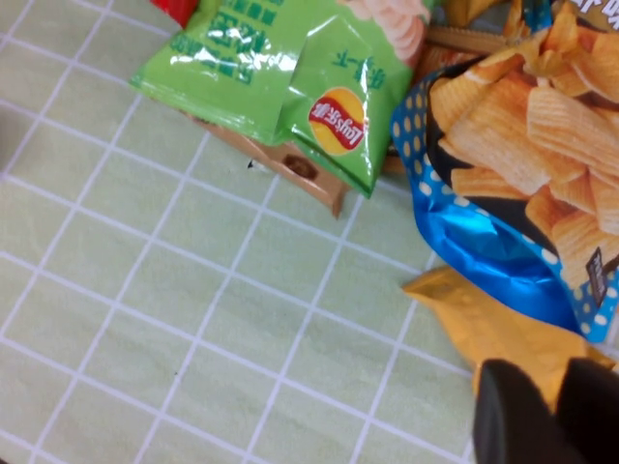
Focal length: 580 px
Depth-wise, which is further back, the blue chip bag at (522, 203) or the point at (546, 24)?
The point at (546, 24).
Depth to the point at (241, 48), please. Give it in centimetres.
Approx. 28.6 centimetres.
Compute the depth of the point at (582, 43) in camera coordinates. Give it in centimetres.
Approx. 30.5 centimetres.
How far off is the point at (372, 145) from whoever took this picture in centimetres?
Approx. 28.6 centimetres.
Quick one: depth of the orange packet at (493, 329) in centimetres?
Approx. 28.0 centimetres.
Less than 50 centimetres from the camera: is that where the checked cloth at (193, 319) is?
Yep.
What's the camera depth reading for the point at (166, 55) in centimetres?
Approx. 29.4 centimetres.
